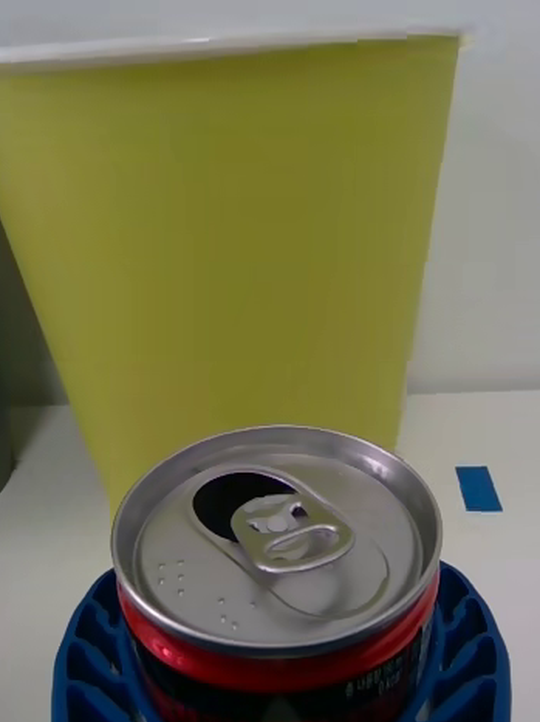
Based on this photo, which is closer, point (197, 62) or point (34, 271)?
point (197, 62)

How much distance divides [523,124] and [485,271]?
9.0 cm

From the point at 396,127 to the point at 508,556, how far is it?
21.0 centimetres

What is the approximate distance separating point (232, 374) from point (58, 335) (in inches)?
2.92

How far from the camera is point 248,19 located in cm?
31.7

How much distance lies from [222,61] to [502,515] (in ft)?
0.858

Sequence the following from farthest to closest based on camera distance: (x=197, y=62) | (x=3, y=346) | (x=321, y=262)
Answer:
1. (x=3, y=346)
2. (x=321, y=262)
3. (x=197, y=62)

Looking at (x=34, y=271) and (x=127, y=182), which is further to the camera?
(x=34, y=271)

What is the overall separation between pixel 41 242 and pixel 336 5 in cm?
20.9

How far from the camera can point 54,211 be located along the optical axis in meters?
0.198

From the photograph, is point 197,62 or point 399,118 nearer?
point 197,62

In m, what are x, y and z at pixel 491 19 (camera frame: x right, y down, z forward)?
(0.115, -0.178, 0.312)

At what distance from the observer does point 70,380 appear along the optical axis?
0.260m

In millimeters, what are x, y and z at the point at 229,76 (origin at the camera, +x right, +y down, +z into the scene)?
(-11, -77, 163)

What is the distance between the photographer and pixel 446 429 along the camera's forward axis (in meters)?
0.386

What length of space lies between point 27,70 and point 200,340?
0.319 ft

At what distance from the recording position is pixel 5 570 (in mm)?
305

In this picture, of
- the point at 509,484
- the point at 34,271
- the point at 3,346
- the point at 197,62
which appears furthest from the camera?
the point at 3,346

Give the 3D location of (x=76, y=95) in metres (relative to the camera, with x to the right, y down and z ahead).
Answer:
(-0.054, -0.074, 0.170)

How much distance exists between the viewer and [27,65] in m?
0.169

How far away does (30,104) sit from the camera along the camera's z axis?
17.7cm

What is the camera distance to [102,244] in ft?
0.652

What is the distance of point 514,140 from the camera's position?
34.2 centimetres
